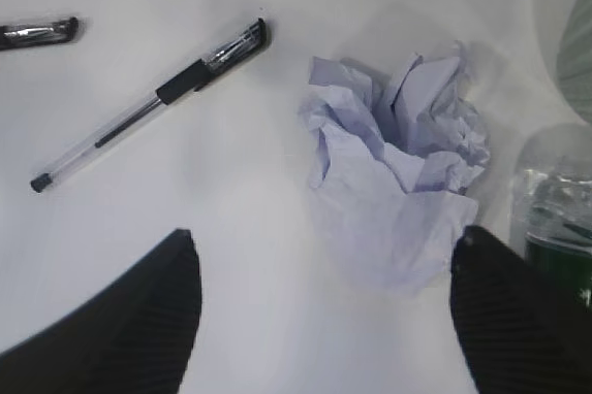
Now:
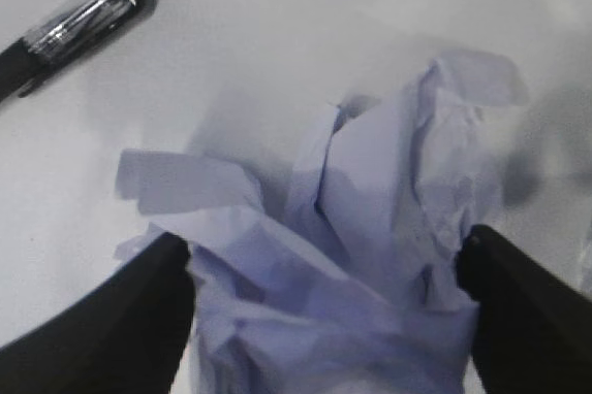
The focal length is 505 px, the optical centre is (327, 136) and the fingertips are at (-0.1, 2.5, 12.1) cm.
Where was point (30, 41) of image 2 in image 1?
[205, 60]
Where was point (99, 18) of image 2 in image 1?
[242, 49]
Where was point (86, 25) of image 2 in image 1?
[234, 52]
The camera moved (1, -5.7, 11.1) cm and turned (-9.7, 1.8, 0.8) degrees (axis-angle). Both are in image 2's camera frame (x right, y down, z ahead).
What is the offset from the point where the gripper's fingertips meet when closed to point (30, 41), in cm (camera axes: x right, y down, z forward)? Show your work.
Same point in image 1: (205, 60)
Lens distortion: small
Without the rotation = (205, 60) rotated by (9.7, -1.8, -0.8) degrees = (181, -30)
Shift in x = 181 - 30 = 151 px
Pixels from centre = 181 - 327 = -146 px
Depth = (focal length * move right - pixels from centre * move ahead) / shift = (505 * 1 - (-146) * 11.1) / 151 = (505 - (-1620.6)) / 151 = 2125.6 / 151 = 14.1 cm
Right of the camera = (x - centre x) * depth / focal length = (30 - 327) * 14.1 / 505 = -8.3 cm
Down from the camera = (y - centre y) * depth / focal length = (41 - 136) * 14.1 / 505 = -2.7 cm
From the fingertips = (right, down, depth) - fingertips = (-8.3, -2.7, 14.1) - (-0.1, 2.5, 12.1) = (-8.2, -5.2, 2.0) cm
Between the fingers? no
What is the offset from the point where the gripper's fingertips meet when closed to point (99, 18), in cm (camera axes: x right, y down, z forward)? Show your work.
Same point in image 1: (242, 49)
Lens distortion: small
Without the rotation = (242, 49) rotated by (9.7, -1.8, -0.8) degrees = (219, -42)
Shift in x = 219 - 99 = 120 px
Pixels from centre = 219 - 327 = -108 px
Depth = (focal length * move right - pixels from centre * move ahead) / shift = (505 * 1 - (-108) * 11.1) / 120 = (505 - (-1198.8)) / 120 = 1703.8 / 120 = 14.2 cm
Right of the camera = (x - centre x) * depth / focal length = (99 - 327) * 14.2 / 505 = -6.4 cm
Down from the camera = (y - centre y) * depth / focal length = (18 - 136) * 14.2 / 505 = -3.3 cm
From the fingertips = (right, down, depth) - fingertips = (-6.4, -3.3, 14.2) - (-0.1, 2.5, 12.1) = (-6.3, -5.8, 2.1) cm
Between the fingers? no
